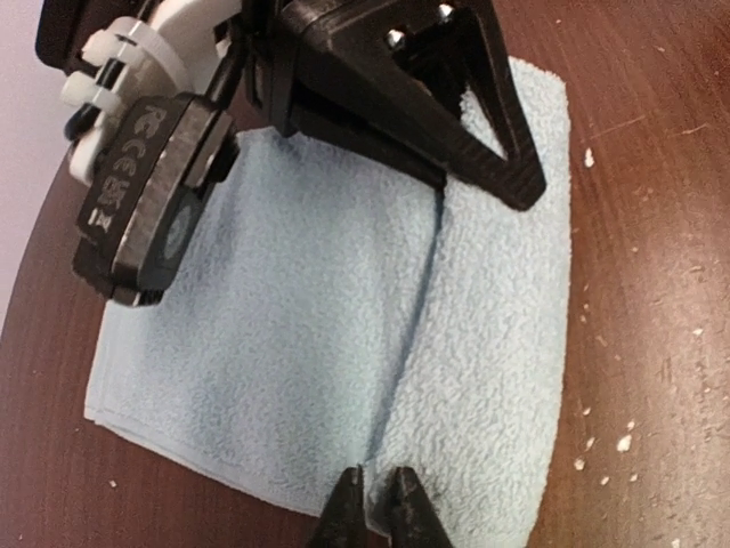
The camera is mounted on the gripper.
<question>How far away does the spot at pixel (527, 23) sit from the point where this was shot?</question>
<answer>That's 166 millimetres.</answer>
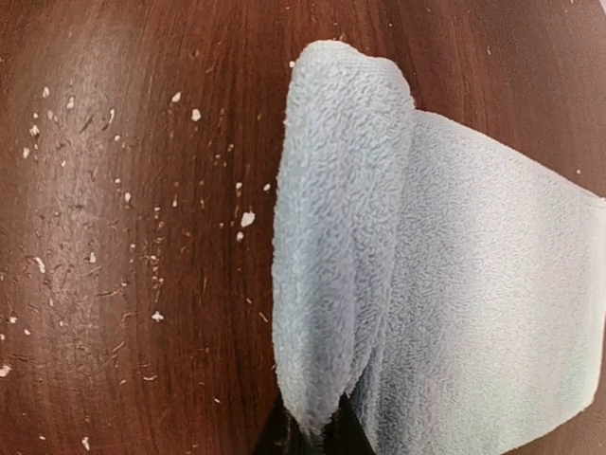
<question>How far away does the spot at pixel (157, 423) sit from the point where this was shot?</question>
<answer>That's 90 millimetres.</answer>
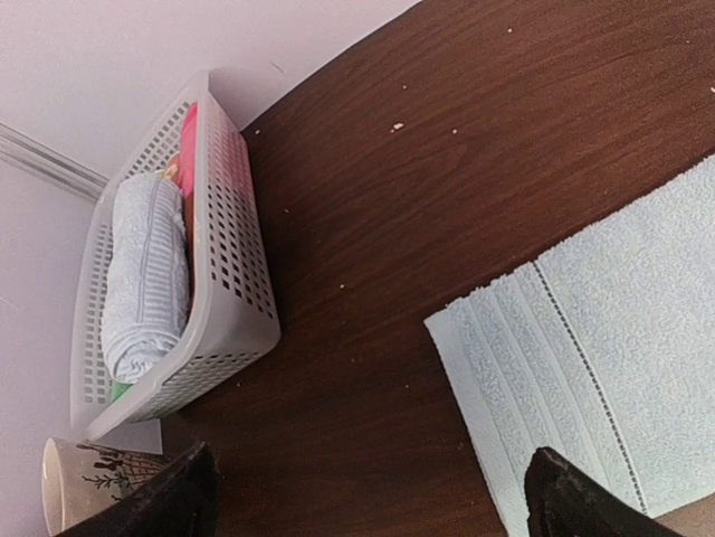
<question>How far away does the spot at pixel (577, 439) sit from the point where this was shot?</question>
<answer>That's 158 millimetres.</answer>
